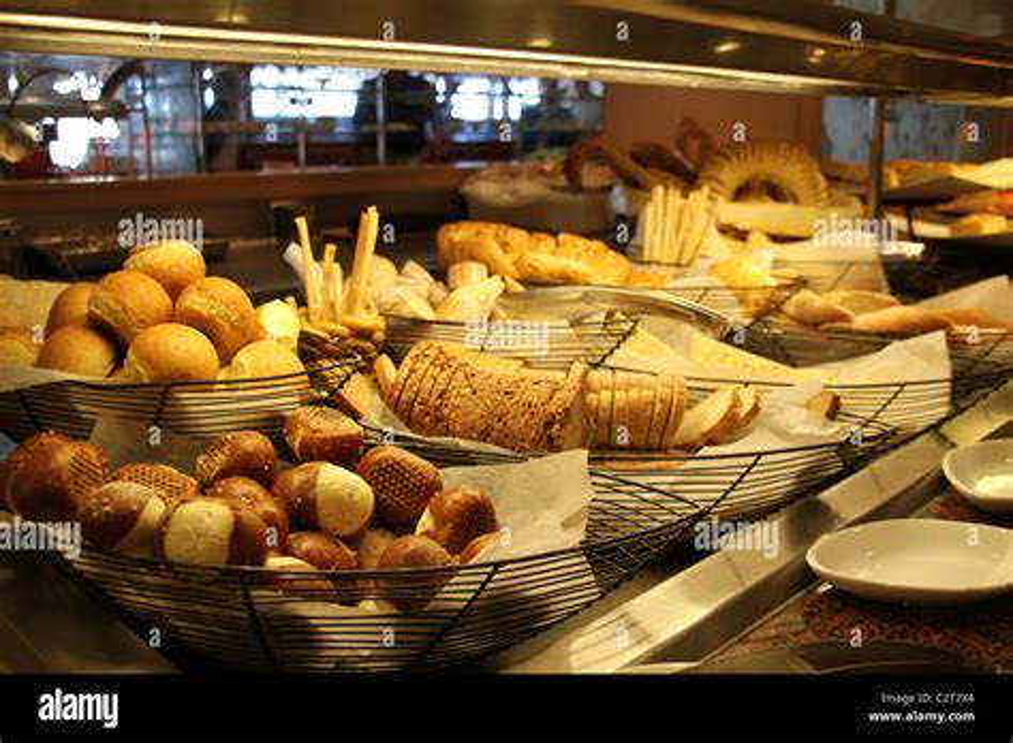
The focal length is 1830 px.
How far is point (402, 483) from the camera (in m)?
1.25
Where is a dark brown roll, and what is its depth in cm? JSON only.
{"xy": [212, 534], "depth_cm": 111.6}
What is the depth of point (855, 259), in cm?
220.6
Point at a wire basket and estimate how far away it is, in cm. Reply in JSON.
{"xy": [387, 635], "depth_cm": 112.2}
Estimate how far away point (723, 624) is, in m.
1.25
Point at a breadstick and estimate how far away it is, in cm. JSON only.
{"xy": [362, 261], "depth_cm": 167.6}
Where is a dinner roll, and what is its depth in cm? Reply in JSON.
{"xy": [172, 355], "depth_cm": 136.9}
